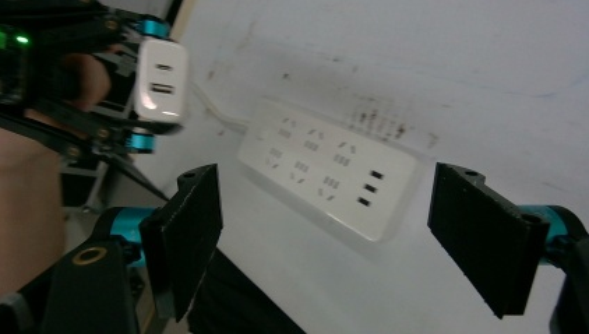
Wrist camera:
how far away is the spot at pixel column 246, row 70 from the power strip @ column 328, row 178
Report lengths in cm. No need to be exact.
24 cm
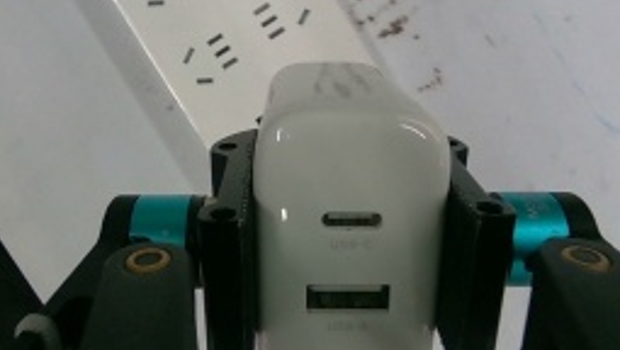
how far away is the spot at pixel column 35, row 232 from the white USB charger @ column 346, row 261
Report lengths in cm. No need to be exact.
25 cm
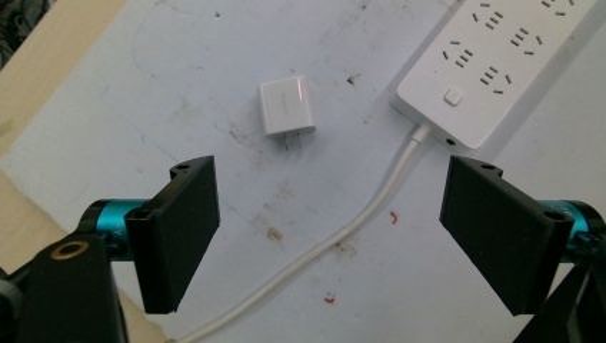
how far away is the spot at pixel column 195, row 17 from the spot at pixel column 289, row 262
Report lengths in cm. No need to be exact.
26 cm
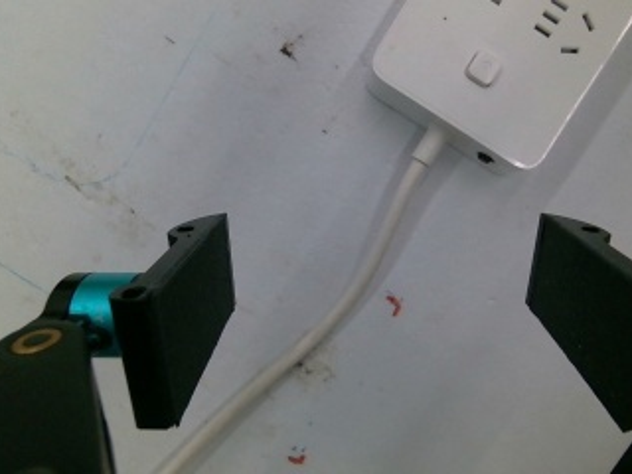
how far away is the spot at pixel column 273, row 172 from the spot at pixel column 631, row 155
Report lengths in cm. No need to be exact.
18 cm
